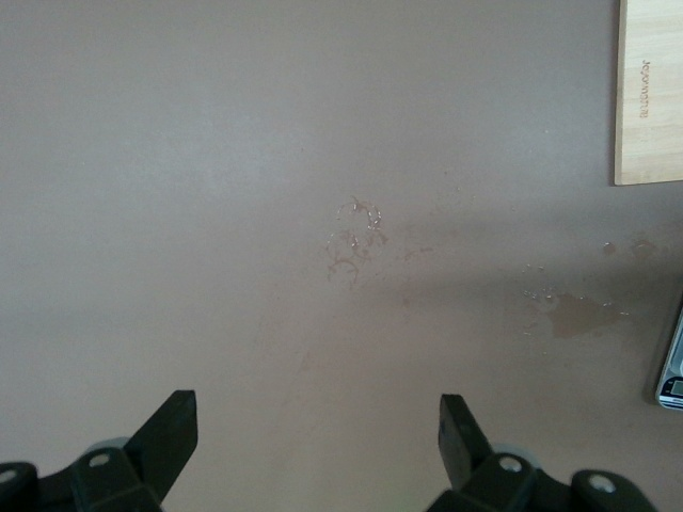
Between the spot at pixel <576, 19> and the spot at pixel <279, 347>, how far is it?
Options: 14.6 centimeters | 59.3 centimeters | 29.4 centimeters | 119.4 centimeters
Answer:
59.3 centimeters
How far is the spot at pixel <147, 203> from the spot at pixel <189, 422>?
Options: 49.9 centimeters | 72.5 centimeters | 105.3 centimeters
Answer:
49.9 centimeters
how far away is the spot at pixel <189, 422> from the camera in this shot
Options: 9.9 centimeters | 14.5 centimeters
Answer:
14.5 centimeters
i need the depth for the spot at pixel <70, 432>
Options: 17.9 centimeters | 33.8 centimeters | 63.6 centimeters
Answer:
63.6 centimeters
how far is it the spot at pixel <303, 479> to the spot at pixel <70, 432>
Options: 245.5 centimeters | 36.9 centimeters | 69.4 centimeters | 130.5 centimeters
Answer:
36.9 centimeters
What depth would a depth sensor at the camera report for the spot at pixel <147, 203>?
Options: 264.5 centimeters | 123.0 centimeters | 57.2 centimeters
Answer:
57.2 centimeters
